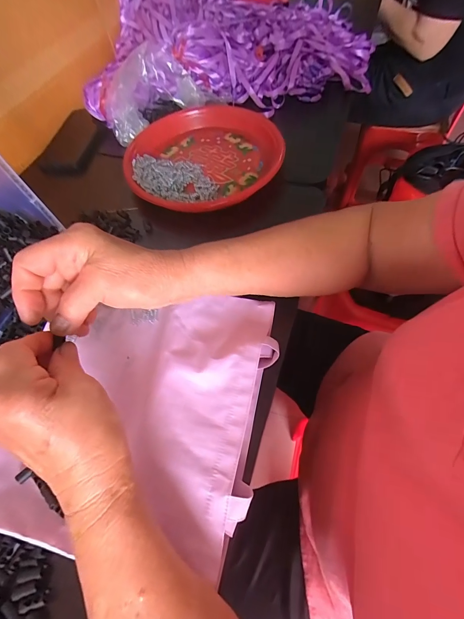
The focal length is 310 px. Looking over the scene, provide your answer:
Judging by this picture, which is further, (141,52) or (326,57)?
(326,57)

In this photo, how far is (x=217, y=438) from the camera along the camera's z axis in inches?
10.53

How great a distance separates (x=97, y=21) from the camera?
60.2 centimetres

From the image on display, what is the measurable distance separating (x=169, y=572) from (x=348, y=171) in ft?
4.396

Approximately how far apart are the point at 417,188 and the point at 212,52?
63.1cm

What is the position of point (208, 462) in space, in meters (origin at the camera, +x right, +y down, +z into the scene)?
(-0.019, 0.126, 0.257)

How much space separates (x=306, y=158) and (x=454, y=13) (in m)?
0.682

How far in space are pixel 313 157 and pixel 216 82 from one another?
97.1 centimetres

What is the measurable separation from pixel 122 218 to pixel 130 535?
376 millimetres

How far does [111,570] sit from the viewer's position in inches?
7.15

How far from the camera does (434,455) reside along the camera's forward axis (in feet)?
0.661

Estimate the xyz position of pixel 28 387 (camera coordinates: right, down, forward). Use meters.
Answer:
(-0.122, 0.047, 0.187)

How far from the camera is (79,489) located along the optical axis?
0.191 m

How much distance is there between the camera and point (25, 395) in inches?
7.21

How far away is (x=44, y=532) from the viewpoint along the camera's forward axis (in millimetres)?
248

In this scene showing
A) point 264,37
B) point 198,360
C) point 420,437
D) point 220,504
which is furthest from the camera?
point 264,37

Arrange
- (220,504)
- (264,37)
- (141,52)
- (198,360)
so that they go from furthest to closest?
(264,37) > (141,52) > (198,360) > (220,504)

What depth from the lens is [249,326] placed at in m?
0.329

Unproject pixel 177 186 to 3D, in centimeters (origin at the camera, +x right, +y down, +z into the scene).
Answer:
(-8.1, -17.9, 45.4)

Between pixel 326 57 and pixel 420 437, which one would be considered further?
pixel 326 57

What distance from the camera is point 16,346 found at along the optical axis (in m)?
0.213

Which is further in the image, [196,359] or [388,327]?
[388,327]

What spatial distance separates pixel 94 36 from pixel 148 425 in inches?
29.50
